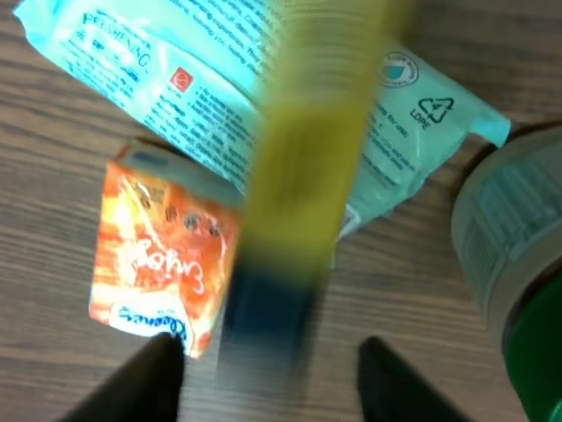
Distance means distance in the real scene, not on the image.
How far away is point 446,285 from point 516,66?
8.8 cm

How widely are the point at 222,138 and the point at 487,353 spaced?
156mm

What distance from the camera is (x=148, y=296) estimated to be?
16.1 centimetres

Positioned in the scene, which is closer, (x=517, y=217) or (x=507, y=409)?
(x=517, y=217)

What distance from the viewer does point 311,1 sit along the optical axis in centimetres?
10.1

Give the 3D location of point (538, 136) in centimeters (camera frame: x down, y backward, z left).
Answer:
(-2.3, -13.5, -8.1)

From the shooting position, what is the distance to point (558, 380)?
0.279 ft

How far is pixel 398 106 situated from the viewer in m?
0.117

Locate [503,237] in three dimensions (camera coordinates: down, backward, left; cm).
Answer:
(0.7, -11.6, -6.0)

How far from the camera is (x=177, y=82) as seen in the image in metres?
0.117

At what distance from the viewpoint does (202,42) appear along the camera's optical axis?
0.111 meters

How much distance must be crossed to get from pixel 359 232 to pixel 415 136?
2.22 inches

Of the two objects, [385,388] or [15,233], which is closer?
[385,388]

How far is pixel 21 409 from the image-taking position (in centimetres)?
26.1

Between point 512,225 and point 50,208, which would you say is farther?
point 50,208

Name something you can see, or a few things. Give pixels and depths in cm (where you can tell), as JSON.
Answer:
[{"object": "blurred yellow-and-blue stick packet", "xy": [310, 162]}, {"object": "teal plastic pouch", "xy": [185, 82], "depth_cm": 11.7}]

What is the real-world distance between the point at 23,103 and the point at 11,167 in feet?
0.098

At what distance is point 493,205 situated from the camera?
5.03 inches
